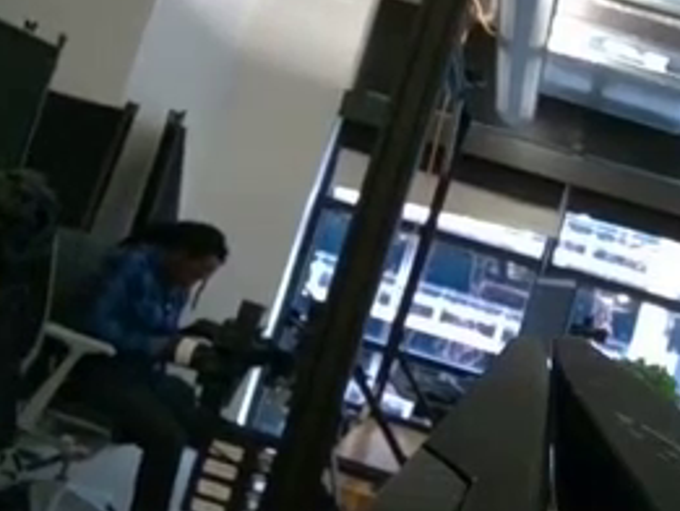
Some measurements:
Is it the case that the point at <657, 3> is closer to the camera than the point at <261, 71>? -> Yes
Give the depth of the point at <92, 186> relative to the camera. -> 3.94 m
Say the depth of the point at <136, 155>. -> 4.19 m
Which is at a greater distance from the camera, the point at <371, 449> or the point at <173, 394>? -> The point at <173, 394>
